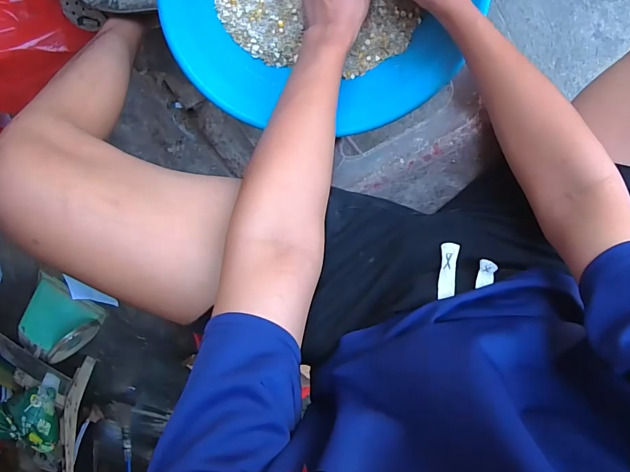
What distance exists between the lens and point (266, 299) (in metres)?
0.29

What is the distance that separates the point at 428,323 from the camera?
1.076 feet

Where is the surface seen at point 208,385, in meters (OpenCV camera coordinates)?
(-0.072, 0.096, 0.255)

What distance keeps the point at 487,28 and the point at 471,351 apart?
294 millimetres

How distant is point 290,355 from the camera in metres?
0.29

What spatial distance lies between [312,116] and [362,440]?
0.27 meters

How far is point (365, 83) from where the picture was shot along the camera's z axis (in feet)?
1.83

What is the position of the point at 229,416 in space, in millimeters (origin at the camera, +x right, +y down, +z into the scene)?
(-59, 112, 246)

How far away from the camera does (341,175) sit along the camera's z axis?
511 millimetres

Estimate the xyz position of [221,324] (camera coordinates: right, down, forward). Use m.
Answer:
(-0.068, 0.062, 0.289)

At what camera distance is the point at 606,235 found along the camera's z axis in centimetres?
23.3

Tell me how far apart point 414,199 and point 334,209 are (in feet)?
0.37

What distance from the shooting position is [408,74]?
518 mm

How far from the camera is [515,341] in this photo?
0.930 feet

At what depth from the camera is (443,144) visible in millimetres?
426

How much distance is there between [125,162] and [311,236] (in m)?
0.19

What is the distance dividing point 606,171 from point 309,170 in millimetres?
243
